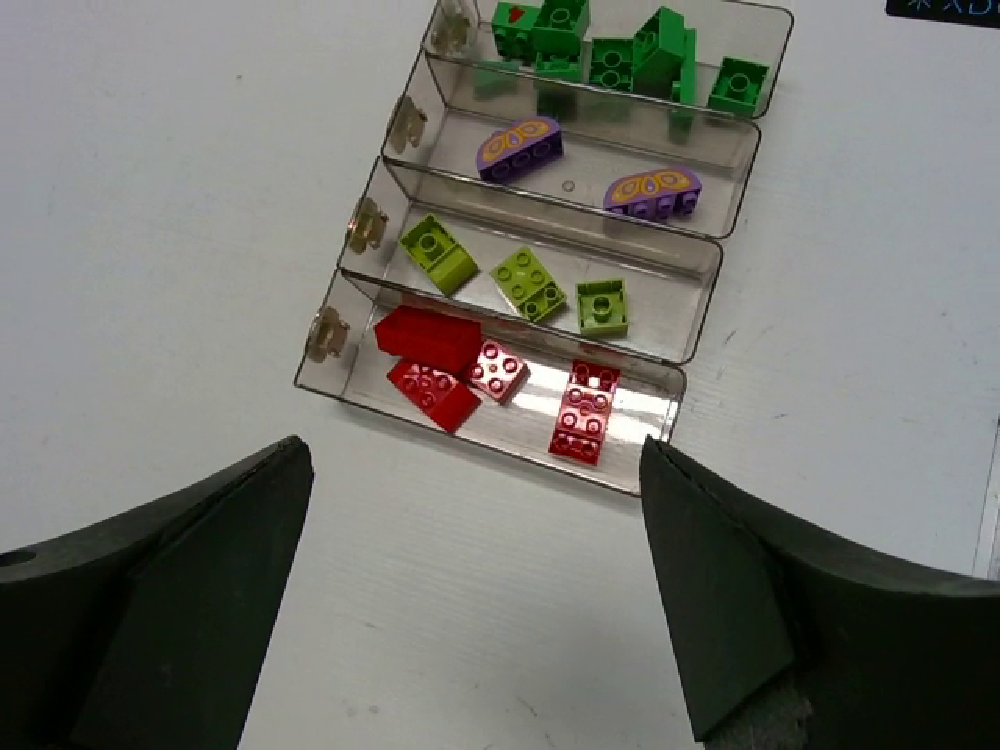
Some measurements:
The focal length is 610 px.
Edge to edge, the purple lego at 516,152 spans 3 centimeters.
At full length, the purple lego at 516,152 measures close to 6 centimeters.
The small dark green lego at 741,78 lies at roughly 41 centimeters from the camera.
